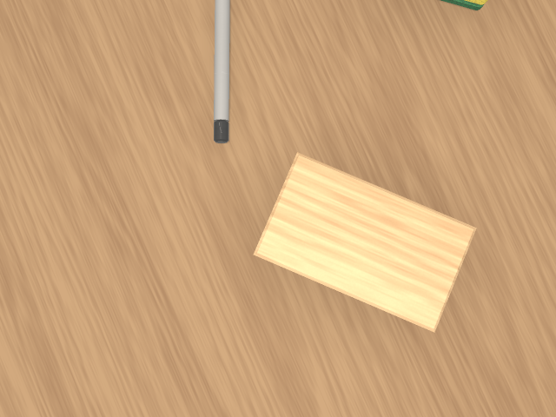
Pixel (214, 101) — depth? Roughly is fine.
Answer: 30 centimetres
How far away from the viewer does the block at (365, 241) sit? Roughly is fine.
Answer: 27 centimetres
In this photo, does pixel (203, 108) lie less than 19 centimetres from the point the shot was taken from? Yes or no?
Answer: No
